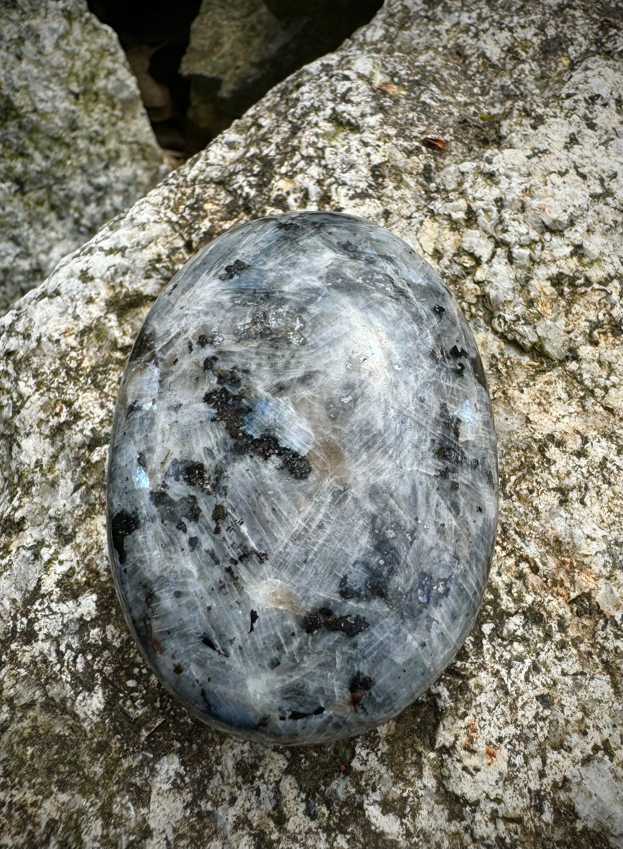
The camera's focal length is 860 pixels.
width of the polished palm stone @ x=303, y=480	48 millimeters
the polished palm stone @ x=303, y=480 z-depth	104 millimeters
